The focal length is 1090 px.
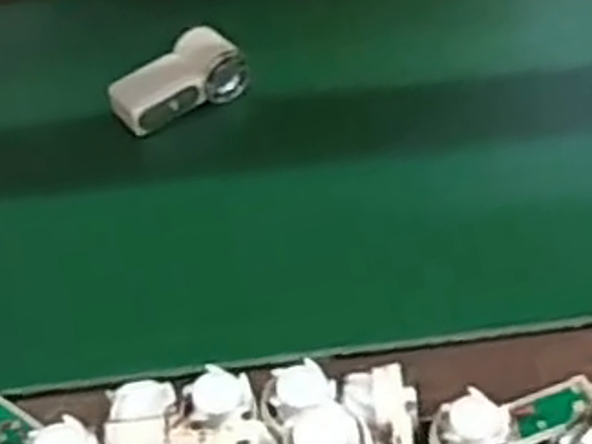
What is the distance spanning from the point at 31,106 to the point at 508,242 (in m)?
0.409

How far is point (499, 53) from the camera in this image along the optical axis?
36.96 inches

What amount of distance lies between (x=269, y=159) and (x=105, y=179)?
12.0 cm

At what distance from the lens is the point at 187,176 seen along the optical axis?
2.457 ft

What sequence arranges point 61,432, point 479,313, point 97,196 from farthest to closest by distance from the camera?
1. point 479,313
2. point 97,196
3. point 61,432

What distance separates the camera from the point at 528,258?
0.938 metres

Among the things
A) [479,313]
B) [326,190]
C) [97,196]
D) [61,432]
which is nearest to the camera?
[61,432]

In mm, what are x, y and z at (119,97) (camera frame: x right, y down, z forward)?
(-121, -85, 746)

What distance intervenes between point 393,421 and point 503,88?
45.0cm

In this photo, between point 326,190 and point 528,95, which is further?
point 528,95

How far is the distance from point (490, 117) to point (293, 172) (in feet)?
0.681

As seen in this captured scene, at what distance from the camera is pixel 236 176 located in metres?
0.763

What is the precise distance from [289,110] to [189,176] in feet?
0.307

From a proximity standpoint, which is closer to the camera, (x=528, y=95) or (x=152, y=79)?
(x=152, y=79)

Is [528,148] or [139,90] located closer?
[139,90]

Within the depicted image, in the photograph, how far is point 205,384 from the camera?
55.2 cm

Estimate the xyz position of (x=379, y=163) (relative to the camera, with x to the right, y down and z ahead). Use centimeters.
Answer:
(6.3, -4.5, 83.6)

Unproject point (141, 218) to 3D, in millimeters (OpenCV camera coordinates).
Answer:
(-104, -2, 733)

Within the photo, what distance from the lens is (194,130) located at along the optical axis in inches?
29.84

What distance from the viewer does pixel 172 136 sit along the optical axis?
0.752 metres

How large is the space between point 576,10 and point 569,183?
15.0cm

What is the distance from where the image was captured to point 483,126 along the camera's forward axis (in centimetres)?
90.3

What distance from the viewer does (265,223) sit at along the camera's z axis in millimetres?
775
